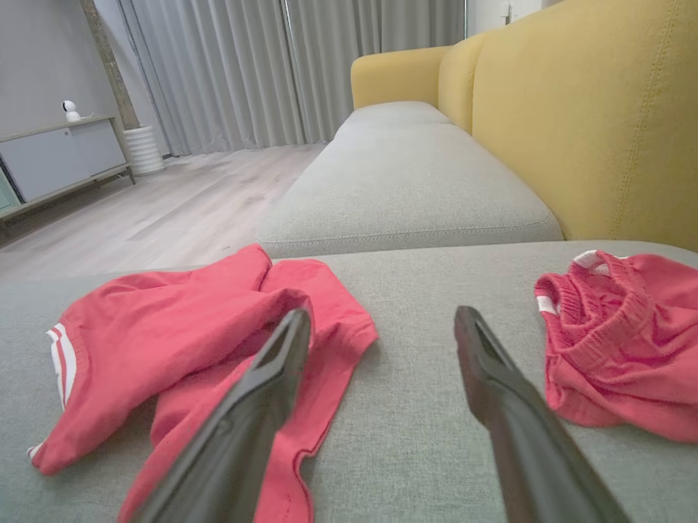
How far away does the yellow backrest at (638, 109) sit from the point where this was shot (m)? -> About 0.434 m from the camera.
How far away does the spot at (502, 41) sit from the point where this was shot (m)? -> About 1.047 m from the camera.
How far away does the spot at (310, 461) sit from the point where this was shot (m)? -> About 0.192 m from the camera.
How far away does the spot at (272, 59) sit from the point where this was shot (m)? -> About 3.418 m from the camera.
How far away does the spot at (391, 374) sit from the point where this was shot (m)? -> About 0.238 m from the camera.
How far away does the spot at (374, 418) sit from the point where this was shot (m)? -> About 0.210 m from the camera.
